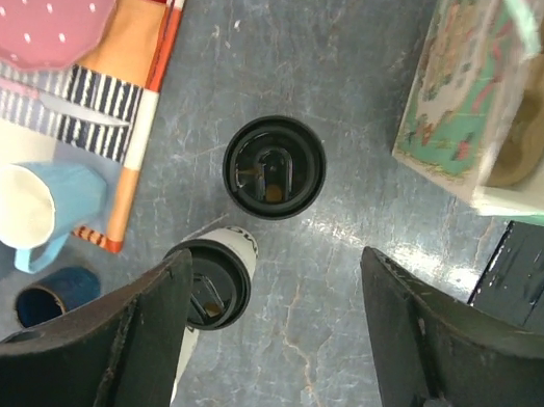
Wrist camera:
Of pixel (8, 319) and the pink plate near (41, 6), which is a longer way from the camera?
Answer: Pixel (8, 319) is more distant.
